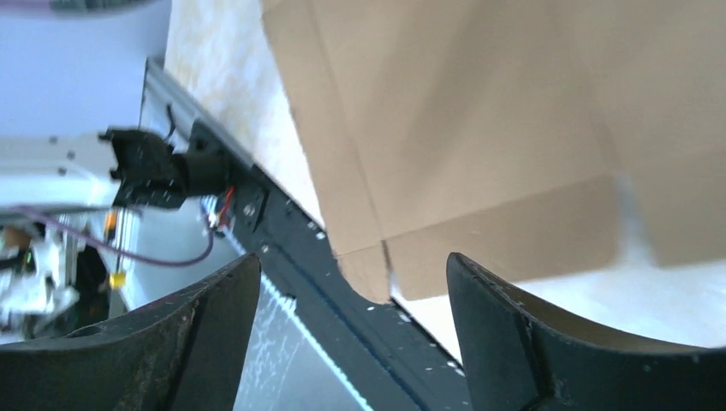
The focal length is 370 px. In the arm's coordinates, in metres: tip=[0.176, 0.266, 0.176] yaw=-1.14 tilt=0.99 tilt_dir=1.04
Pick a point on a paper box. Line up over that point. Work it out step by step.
Paper box: at (470, 129)
Where the gripper would land: (502, 217)
Error right in the image ≈ -0.027 m
Error up in the image ≈ 0.065 m
Image right, in the arm's axes = (cos(yaw), sin(yaw)) = (cos(-1.14), sin(-1.14)) = (0.418, -0.909)
Image up, in the arm's axes = (-sin(yaw), cos(yaw)) = (0.909, 0.418)
Move = error right · image right + error up · image up = -0.027 · (0.418, -0.909) + 0.065 · (0.909, 0.418) = (0.048, 0.052) m
Target = tip + move = (0.176, 0.266) + (0.048, 0.052) = (0.224, 0.318) m
Length of the move = √(0.048² + 0.052²) = 0.071 m
Lined up before the move (within 0.02 m)? 0.071 ≥ 0.02, so no
